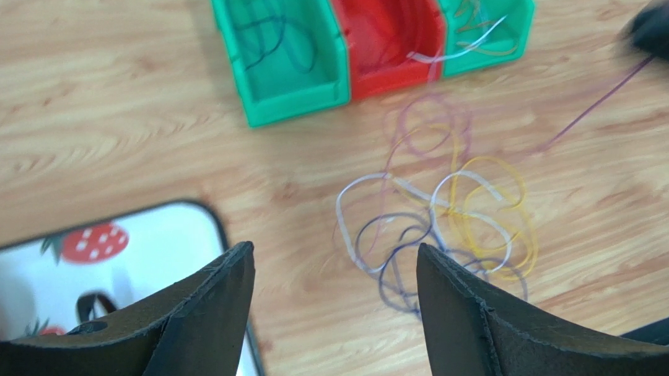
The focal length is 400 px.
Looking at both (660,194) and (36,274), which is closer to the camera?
(36,274)

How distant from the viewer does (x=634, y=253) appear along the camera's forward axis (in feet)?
1.680

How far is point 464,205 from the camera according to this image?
0.494m

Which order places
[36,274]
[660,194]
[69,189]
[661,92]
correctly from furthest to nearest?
[661,92]
[660,194]
[69,189]
[36,274]

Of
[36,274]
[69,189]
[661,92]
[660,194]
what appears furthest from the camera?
[661,92]

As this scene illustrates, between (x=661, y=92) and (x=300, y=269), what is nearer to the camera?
(x=300, y=269)

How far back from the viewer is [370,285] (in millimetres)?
454

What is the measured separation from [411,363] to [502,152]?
11.26 inches

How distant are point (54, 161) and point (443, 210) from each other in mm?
444

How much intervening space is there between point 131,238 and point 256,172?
150 mm

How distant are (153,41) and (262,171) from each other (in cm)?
20.6

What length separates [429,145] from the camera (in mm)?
506

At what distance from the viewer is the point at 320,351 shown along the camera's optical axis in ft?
1.409

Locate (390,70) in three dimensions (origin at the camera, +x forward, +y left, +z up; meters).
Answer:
(0.471, -0.065, 0.136)

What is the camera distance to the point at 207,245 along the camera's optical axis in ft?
1.422

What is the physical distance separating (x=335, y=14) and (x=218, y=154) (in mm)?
201

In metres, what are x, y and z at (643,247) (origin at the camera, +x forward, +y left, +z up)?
(0.516, -0.406, -0.078)

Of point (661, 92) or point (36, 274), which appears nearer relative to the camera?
point (36, 274)

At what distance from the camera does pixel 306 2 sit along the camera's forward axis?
0.480 meters

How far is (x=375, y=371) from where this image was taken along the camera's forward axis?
1.420ft

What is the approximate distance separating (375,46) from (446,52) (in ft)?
0.314

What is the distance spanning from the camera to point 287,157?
0.476 meters

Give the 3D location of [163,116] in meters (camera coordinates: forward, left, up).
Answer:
(0.466, 0.196, 0.082)
